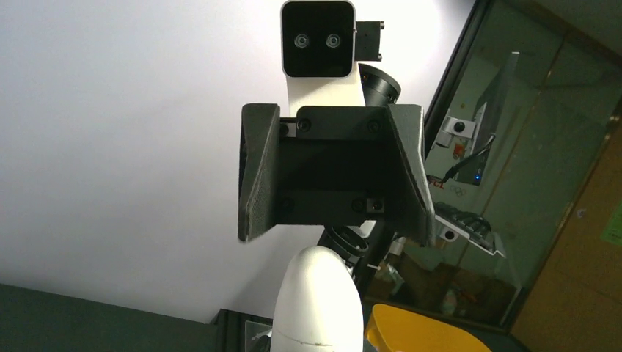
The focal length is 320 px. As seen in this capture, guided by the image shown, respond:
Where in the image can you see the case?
(319, 301)

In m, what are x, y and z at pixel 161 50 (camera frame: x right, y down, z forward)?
(-0.278, -0.232, 0.577)

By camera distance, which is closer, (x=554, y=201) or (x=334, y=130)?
(x=334, y=130)

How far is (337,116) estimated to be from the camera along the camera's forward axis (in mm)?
176

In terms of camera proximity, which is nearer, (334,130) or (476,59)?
(334,130)

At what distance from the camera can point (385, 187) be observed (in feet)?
0.57

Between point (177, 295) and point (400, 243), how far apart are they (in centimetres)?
51.3

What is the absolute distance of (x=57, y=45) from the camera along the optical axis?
0.54m

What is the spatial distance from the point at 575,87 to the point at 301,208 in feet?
12.17

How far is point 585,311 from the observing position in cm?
288.2

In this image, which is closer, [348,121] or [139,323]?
[348,121]

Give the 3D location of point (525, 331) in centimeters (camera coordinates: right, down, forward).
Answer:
(223.1, 160.7, 332.1)

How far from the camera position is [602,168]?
3.06 m

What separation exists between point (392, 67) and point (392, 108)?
572 mm

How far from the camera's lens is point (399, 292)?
306.5 centimetres

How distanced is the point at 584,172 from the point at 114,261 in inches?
156.92

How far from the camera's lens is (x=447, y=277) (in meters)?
3.12

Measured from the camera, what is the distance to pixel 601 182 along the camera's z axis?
303.9 cm
